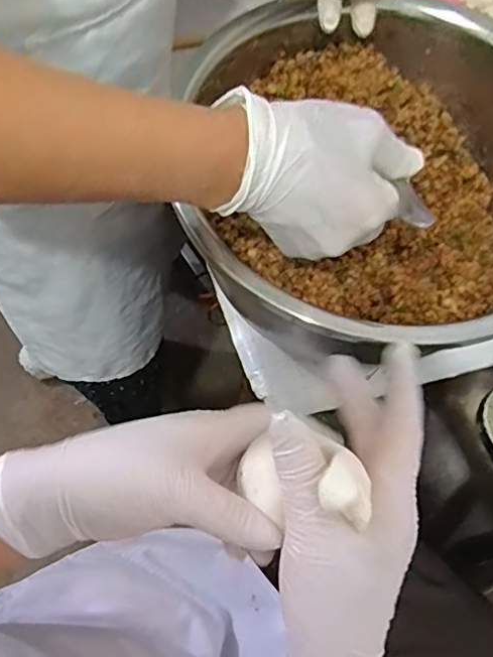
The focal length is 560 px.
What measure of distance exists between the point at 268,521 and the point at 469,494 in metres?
1.004

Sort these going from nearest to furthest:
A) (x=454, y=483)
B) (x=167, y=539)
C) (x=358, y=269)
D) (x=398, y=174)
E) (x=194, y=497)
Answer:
(x=194, y=497)
(x=398, y=174)
(x=358, y=269)
(x=167, y=539)
(x=454, y=483)

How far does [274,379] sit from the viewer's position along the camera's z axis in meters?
0.451

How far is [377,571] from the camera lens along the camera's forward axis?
0.217m

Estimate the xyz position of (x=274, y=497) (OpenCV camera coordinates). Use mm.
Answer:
(13, 77, 246)

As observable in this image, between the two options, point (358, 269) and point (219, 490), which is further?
point (358, 269)

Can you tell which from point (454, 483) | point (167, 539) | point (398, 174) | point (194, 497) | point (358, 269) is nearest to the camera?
point (194, 497)

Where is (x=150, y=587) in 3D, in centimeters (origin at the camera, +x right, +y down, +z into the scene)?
(-8.5, 23.1, 46.2)

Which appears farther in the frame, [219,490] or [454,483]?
[454,483]

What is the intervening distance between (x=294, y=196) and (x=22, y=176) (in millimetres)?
140

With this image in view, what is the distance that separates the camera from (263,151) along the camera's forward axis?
310mm

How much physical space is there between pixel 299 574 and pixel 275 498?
0.035 m

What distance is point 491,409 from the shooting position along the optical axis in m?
0.486

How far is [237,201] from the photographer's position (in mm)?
323

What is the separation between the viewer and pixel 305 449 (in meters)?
0.229

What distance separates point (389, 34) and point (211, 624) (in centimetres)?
50.2

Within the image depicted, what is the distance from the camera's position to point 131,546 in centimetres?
52.2

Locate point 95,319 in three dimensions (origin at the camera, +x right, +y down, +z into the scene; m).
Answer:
(-0.171, -0.005, 0.638)

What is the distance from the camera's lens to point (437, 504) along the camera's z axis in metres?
1.138

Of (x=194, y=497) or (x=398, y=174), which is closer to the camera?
(x=194, y=497)

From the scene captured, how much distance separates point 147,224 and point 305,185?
1.037ft

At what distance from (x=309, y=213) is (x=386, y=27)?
0.246 m

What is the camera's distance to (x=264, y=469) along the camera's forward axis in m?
0.254
